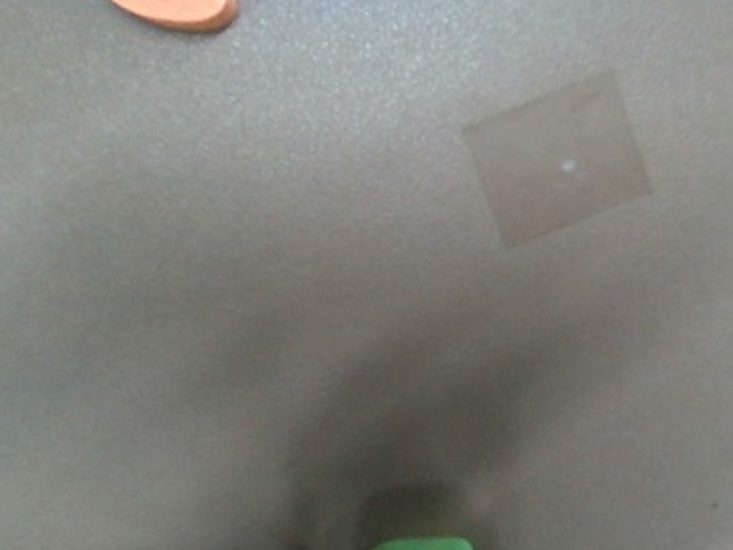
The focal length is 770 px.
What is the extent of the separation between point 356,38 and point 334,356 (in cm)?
5.7

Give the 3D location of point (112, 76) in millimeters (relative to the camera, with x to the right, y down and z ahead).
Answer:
(-43, -34, 139)

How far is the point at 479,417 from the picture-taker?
0.149 m

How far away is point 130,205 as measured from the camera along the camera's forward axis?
0.143 metres

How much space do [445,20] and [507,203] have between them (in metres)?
0.034

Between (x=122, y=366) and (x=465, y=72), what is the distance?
0.083 m

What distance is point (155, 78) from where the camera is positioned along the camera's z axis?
5.49 inches

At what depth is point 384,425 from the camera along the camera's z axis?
149 mm

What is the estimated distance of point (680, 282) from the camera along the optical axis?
0.144 m

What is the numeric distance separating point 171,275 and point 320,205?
3.0cm

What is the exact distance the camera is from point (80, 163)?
142 millimetres

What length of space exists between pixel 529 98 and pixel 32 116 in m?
0.086

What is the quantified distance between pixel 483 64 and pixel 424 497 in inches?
3.29

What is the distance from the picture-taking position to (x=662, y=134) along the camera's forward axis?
140 mm

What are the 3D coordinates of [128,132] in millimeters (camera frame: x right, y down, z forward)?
(-41, -25, 141)

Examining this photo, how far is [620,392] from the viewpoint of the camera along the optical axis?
147 mm

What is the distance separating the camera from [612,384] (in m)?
0.147

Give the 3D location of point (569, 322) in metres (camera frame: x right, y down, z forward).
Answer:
(0.039, 0.009, 0.145)
